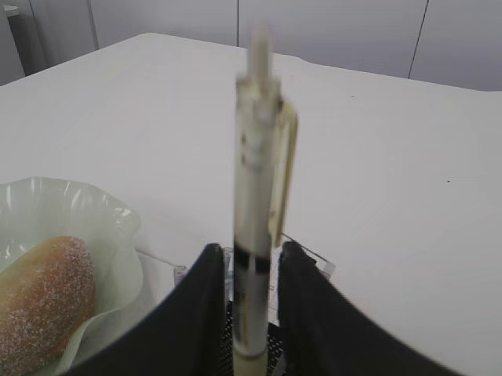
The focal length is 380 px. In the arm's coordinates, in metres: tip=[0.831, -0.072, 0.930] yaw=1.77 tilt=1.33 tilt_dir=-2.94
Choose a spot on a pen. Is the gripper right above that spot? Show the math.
Pen: pixel (256, 197)
Where the gripper would land: (248, 253)
Error right in the image ≈ 0.001 m
Error up in the image ≈ -0.005 m (measured parallel to the ground, though from here the point appears above the landing spot)
Image right, in the arm's axes = (cos(yaw), sin(yaw)) = (cos(1.77), sin(1.77)) = (-0.198, 0.980)
Image up, in the arm's axes = (-sin(yaw), cos(yaw)) = (-0.980, -0.198)
Move = error right × image right + error up × image up = 0.001 × (-0.198, 0.980) + (-0.005) × (-0.980, -0.198) = (0.005, 0.002) m
New position = tip + move = (0.831, -0.072) + (0.005, 0.002) = (0.836, -0.070) m
Length of the move = √(0.005² + 0.002²) = 0.005 m
Lined up (within 0.02 m)? 0.005 < 0.02, so yes
